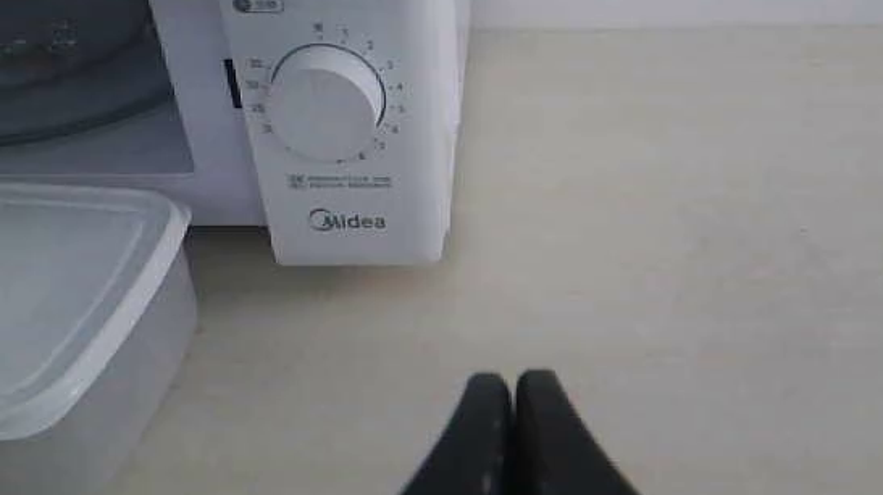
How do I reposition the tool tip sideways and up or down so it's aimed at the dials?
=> left by 7.2 cm, up by 0.2 cm
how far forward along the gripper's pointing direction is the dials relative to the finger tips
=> 21.4 cm
